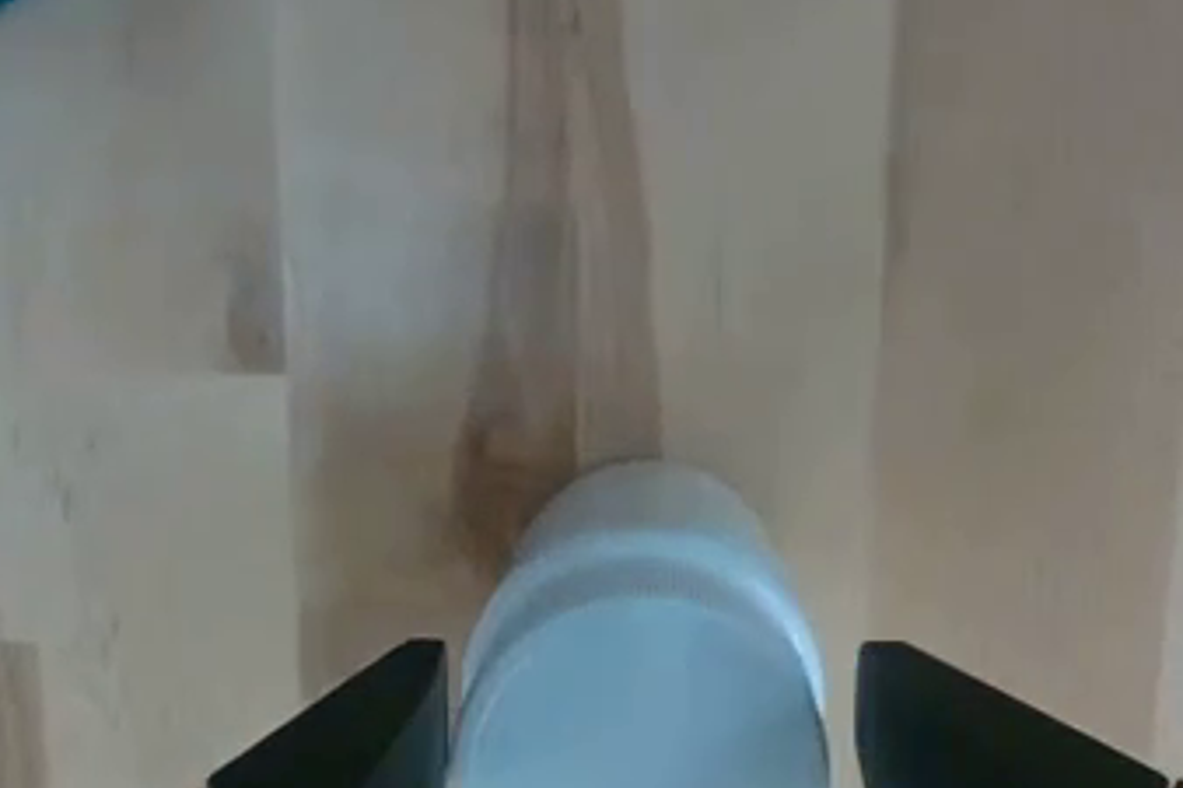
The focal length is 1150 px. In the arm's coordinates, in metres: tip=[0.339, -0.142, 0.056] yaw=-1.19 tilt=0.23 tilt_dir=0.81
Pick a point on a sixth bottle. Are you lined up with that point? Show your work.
Sixth bottle: at (638, 702)
Going straight down, the gripper lands at: (678, 705)
Offset right in the image ≈ -0.004 m
Offset up in the image ≈ 0.003 m
Image right, in the arm's axes = (cos(yaw), sin(yaw)) = (cos(-1.19), sin(-1.19)) = (0.372, -0.928)
Image up, in the arm's axes = (-sin(yaw), cos(yaw)) = (0.928, 0.372)
Move = offset right * image right + offset up * image up = -0.004 * (0.372, -0.928) + 0.003 * (0.928, 0.372) = (0.001, 0.005) m
New position = tip + move = (0.339, -0.142) + (0.001, 0.005) = (0.340, -0.137) m
Distance to move = sqrt(0.001^2 + 0.005^2) = 0.005 m
Lined up (within 0.02 m)? 0.005 < 0.02, so yes
